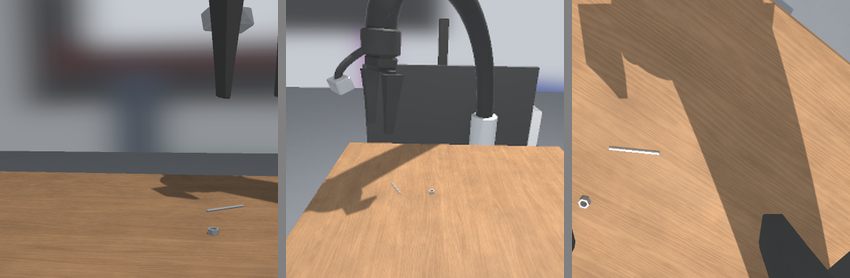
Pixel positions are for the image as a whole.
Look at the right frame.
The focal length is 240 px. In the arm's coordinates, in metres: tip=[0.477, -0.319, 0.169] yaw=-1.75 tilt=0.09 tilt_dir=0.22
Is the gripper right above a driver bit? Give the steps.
Driver bit: pixel (634, 150)
Where the gripper would land: (683, 140)
Offset right in the picture ≈ -0.044 m
Offset up in the picture ≈ -0.009 m
Picture right, in the arm's axes = (cos(yaw), sin(yaw)) = (cos(-1.75), sin(-1.75)) = (-0.178, -0.984)
Picture up, in the arm's axes = (-sin(yaw), cos(yaw)) = (0.984, -0.178)
Move = offset right * picture right + offset up * picture up = -0.044 * (-0.178, -0.984) + (-0.009) * (0.984, -0.178) = (-0.001, 0.045) m
Goal = tip + move = (0.477, -0.319) + (-0.001, 0.045) = (0.476, -0.274) m
Length of the move = sqrt((-0.001)^2 + 0.045^2) = 0.045 m
Lined up (within 0.02 m)? 0.045 >= 0.02, so no
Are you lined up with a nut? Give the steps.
Nut: pixel (582, 204)
Where the gripper would land: (683, 140)
Offset right in the picture ≈ -0.100 m
Offset up in the picture ≈ -0.066 m
Picture right, in the arm's axes = (cos(yaw), sin(yaw)) = (cos(-1.75), sin(-1.75)) = (-0.178, -0.984)
Picture up, in the arm's axes = (-sin(yaw), cos(yaw)) = (0.984, -0.178)
Move = offset right * picture right + offset up * picture up = -0.100 * (-0.178, -0.984) + (-0.066) * (0.984, -0.178) = (-0.047, 0.110) m
Goal = tip + move = (0.477, -0.319) + (-0.047, 0.110) = (0.430, -0.209) m
Length of the move = sqrt((-0.047)^2 + 0.110^2) = 0.120 m
Lined up (within 0.02 m)? 0.120 >= 0.02, so no
